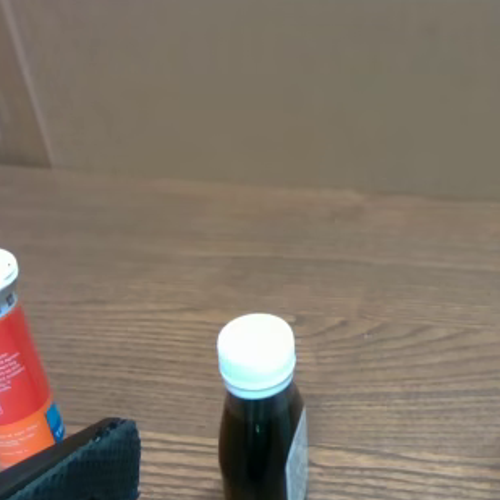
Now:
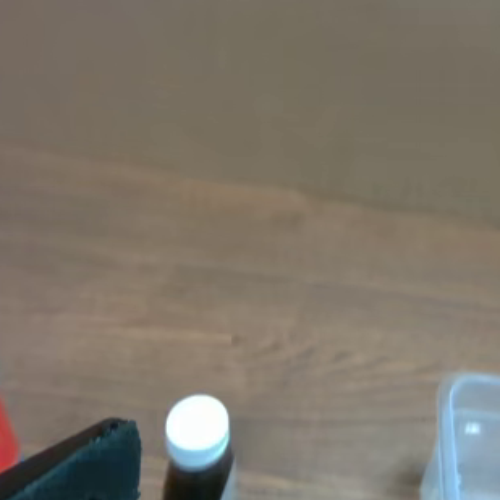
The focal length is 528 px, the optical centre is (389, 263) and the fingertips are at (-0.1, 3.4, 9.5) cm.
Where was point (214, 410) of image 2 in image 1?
[277, 329]
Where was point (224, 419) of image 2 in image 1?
[288, 344]
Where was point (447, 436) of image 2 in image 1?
out of view
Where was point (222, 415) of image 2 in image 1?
[287, 338]
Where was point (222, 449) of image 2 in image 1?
[289, 372]
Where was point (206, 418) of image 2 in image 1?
[267, 337]
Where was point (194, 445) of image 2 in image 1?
[253, 367]
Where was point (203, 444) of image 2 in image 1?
[264, 366]
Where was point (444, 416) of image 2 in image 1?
out of view
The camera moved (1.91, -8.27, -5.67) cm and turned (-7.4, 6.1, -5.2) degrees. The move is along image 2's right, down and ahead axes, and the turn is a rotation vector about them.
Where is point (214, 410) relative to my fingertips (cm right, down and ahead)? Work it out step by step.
Same point in image 1: (277, 329)
Lens distortion: small
With the camera's turn undone = (277, 329) rotated by (7.4, -6.1, 5.2) degrees = (215, 248)
Shift in y = 248 - 410 = -162 px
Pixels from centre = 248 - 263 = -15 px
Depth = (focal length · move down - pixels from centre · move ahead) / shift = (528 · (-8.27) - (-15) · (-5.67)) / (-162) = (-4366.56 - 85.05) / (-162) = -4451.61 / (-162) = 27.5 cm
Right of the camera = (x - centre x) · depth / focal length = (214 - 389) · 27.5 / 528 = -9.1 cm
Down from the camera = (y - centre y) · depth / focal length = (410 - 263) · 27.5 / 528 = 7.7 cm
Offset = (right, down, depth) - fingertips = (-9.1, 7.7, 27.5) - (-0.1, 3.4, 9.5) = (-9.0, 4.3, 18.0) cm
Would the fingertips close on that exact spot? no
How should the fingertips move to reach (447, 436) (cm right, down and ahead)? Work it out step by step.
Same point in image 1: out of view, so can't triangulate
Depth by eye ≈ 29.8 cm
Right of the camera = (x - centre x) · depth / focal length = (447 - 389) · 29.8 / 528 = 3.3 cm
Down from the camera = (y - centre y) · depth / focal length = (436 - 263) · 29.8 / 528 = 9.8 cm
Offset = (right, down, depth) - fingertips = (3.3, 9.8, 29.8) - (-0.1, 3.4, 9.5) = (3.4, 6.4, 20.3) cm
Would the fingertips close on that exact spot? no
